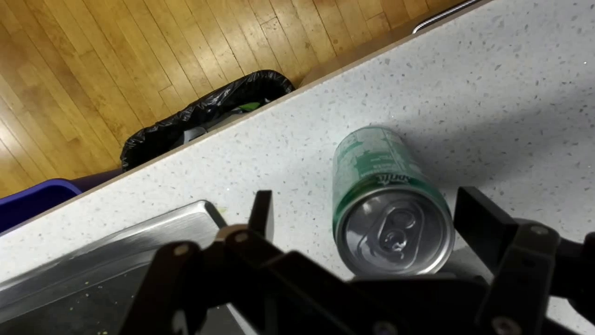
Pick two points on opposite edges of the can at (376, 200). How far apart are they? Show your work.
True size ~ 5.3 cm
Endpoints: (332, 203), (444, 197)
Apparent size = sqrt((444 - 332)**2 + (203 - 197)**2) = 112 px
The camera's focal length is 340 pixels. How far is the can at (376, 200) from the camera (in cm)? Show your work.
Depth = focal length * true size / apparent size = 340 * 5.3 / 112 = 16.1 cm
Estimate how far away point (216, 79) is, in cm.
110.0
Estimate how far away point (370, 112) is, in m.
0.239
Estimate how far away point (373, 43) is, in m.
0.946
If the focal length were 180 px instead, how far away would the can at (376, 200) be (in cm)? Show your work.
Depth = focal length * true size / apparent size = 180 * 5.3 / 112 = 8.5 cm
